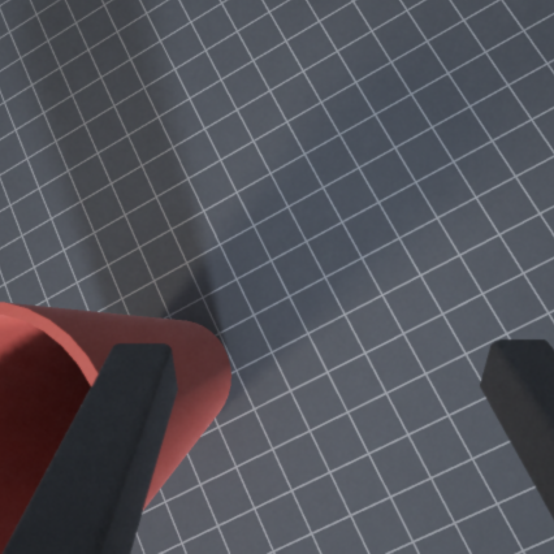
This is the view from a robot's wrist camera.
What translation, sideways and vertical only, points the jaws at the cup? left by 0.107 m, down by 0.058 m
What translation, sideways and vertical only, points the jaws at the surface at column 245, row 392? left by 0.029 m, down by 0.095 m
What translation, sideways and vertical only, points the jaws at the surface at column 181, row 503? left by 0.061 m, down by 0.143 m
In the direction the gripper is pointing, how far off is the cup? approximately 0.040 m
